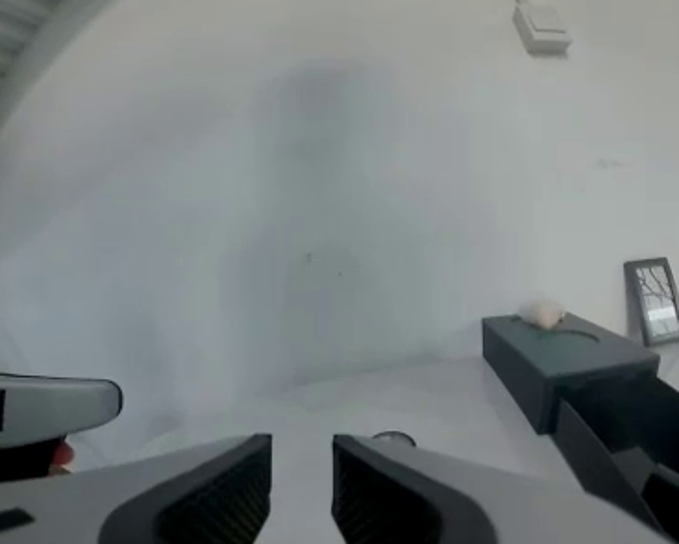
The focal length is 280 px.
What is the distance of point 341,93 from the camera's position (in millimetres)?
483

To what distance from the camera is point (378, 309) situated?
1.635ft

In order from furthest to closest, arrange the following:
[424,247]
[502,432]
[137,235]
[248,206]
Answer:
[137,235] → [248,206] → [424,247] → [502,432]

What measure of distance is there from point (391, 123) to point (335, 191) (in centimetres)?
15.8

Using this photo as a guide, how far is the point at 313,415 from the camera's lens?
354 millimetres

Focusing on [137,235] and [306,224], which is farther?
[137,235]

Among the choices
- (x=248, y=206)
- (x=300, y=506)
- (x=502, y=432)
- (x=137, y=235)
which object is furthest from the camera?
(x=137, y=235)

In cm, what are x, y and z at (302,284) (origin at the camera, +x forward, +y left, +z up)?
(51.9, 6.9, -2.2)

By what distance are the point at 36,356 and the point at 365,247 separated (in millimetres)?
1417

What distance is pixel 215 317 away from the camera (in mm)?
557

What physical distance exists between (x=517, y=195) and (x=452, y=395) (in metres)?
0.34

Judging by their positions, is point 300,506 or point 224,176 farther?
point 224,176

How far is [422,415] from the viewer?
1.057ft

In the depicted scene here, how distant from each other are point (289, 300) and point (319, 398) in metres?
0.20

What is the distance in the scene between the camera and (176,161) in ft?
1.80

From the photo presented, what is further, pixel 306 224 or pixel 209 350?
pixel 209 350

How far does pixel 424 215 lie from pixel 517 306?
22.3cm

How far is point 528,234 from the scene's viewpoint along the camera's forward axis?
0.45m

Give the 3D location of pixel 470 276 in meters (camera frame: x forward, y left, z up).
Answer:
(0.467, -0.225, -0.006)

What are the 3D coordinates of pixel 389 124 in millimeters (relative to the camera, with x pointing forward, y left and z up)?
(474, -93, 260)

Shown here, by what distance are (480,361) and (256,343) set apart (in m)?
0.42

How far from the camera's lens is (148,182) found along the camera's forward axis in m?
0.57

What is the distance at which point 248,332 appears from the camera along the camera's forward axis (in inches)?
21.45
